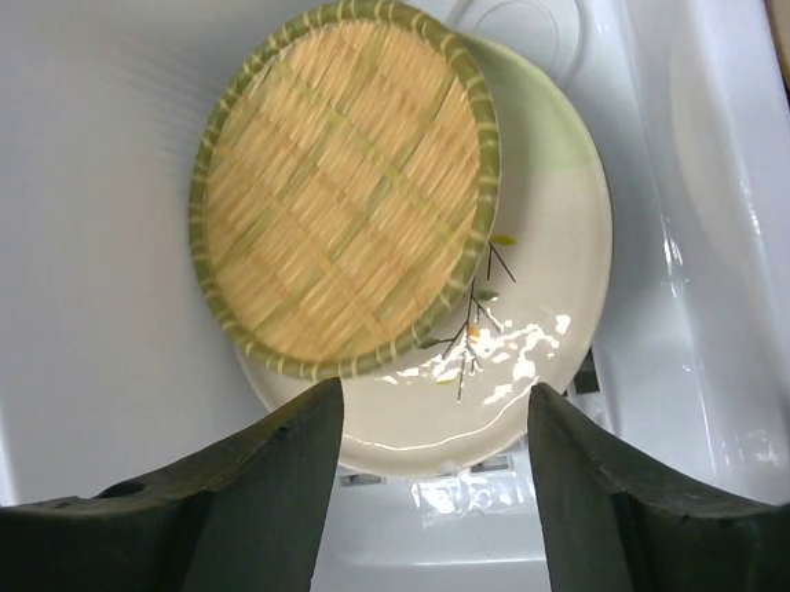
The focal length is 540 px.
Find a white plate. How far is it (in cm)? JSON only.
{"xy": [432, 413], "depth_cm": 25.1}
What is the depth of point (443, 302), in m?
0.229
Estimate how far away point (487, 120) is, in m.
0.222
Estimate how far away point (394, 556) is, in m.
0.315
